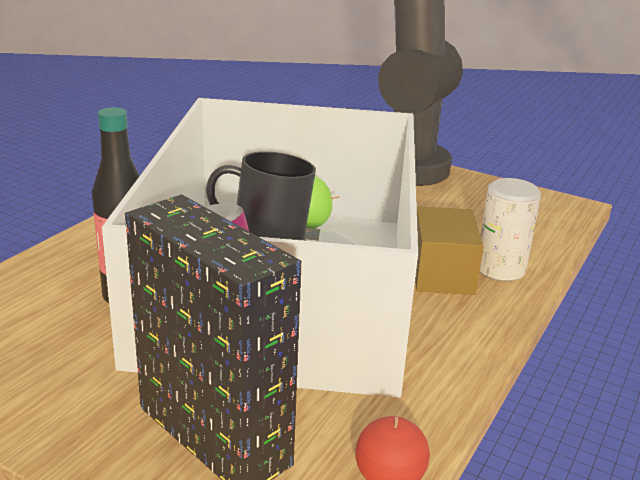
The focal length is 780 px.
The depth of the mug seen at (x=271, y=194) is 860 mm.
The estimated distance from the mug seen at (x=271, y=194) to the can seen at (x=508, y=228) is 317 mm.
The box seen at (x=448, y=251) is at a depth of 962 mm.
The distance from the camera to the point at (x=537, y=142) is 3452 mm.
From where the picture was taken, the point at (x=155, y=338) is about 703 mm away.
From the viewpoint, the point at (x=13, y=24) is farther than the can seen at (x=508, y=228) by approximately 3265 mm.
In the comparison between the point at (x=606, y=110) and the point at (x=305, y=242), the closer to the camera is the point at (x=305, y=242).
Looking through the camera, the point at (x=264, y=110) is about 1090 mm away.
